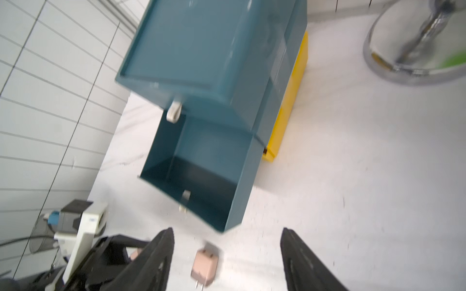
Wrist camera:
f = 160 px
<question>0.3 m forward along the gripper axis — would that still leave it short of the pinkish-tan plug at x=206, y=260? Answer yes or no.</question>
<answer>no</answer>
<question>0.13 m forward along the gripper axis — would that still leave it short of the drawer at x=204, y=157? Answer yes or no.</question>
<answer>yes</answer>
<question>0.42 m forward along the gripper axis — would that still leave it short of the yellow box at x=270, y=152? Answer yes or no.</question>
<answer>no</answer>
<question>Would you say the pinkish-tan plug at x=206, y=260 is left or right of the gripper?</question>
<answer>left</answer>
<question>Could you work out how far sideways the hand must move to line up with the yellow box at x=270, y=152? Roughly is fine.</question>
<answer>right 0.07 m</answer>
<question>Quick one: is the drawer at x=204, y=157 leftward of the tool tip? Answer yes or no.</question>
<answer>yes</answer>
<question>What up/down adjustment of the end effector, in its own frame, centers it on the pinkish-tan plug at x=206, y=260? Roughly is fine.</question>
<answer>down 0.23 m</answer>
